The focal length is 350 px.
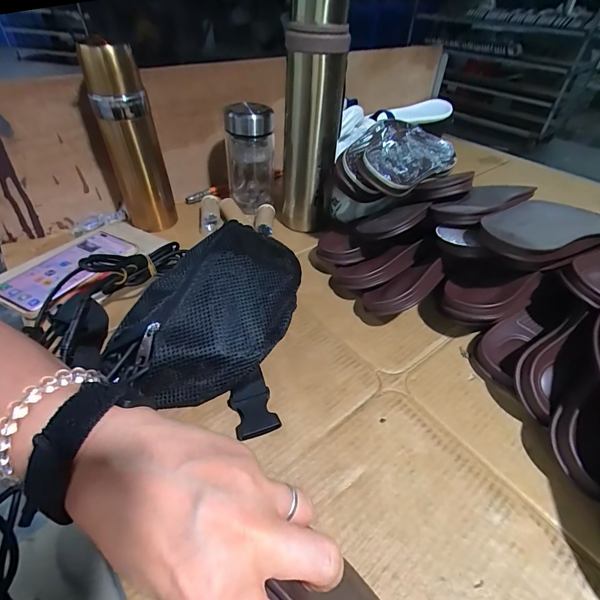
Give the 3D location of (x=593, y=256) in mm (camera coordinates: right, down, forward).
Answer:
(343, -51, 409)

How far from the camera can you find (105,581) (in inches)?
13.54

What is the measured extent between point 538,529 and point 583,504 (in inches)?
2.14

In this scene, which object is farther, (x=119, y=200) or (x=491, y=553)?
(x=119, y=200)

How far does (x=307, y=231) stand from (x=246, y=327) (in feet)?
0.900

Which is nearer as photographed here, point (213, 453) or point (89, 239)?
point (213, 453)

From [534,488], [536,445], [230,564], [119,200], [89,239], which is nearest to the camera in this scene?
[230,564]

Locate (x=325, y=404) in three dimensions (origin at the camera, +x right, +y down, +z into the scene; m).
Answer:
(0.025, 0.104, 0.346)

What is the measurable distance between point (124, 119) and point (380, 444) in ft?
1.557

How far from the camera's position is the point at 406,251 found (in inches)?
17.66

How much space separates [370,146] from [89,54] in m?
0.343

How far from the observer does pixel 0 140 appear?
1.460 ft

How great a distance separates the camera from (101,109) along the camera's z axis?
44.1 centimetres

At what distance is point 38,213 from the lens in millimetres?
515

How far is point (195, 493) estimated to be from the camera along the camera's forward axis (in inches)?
5.95

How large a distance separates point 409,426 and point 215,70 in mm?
636

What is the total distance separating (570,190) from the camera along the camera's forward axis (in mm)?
670

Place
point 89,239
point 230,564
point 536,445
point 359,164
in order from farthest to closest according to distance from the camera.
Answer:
point 89,239 → point 359,164 → point 536,445 → point 230,564

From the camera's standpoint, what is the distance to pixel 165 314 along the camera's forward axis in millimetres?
338

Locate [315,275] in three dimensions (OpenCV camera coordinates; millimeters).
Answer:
(23, -36, 503)

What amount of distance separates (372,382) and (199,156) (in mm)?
524

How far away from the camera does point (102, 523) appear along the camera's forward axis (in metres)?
0.152

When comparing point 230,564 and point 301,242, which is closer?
point 230,564
